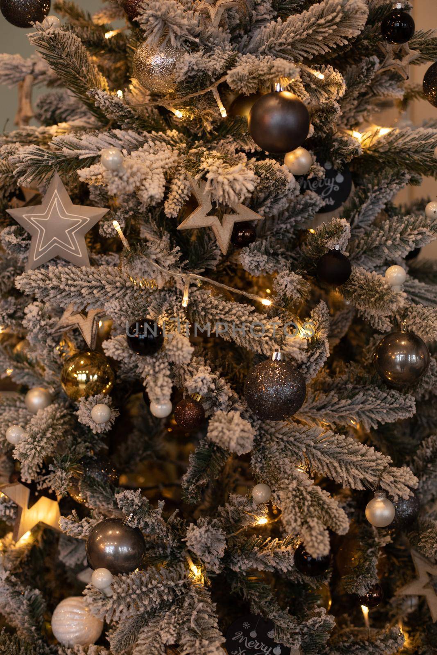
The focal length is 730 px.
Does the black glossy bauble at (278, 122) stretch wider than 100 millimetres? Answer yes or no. no
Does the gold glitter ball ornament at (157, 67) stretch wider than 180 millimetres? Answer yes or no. no
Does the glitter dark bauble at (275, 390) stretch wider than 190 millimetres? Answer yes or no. no
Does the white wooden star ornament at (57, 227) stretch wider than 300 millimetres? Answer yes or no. no
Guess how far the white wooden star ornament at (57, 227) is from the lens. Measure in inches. 40.1
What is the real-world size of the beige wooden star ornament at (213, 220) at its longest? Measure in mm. 111
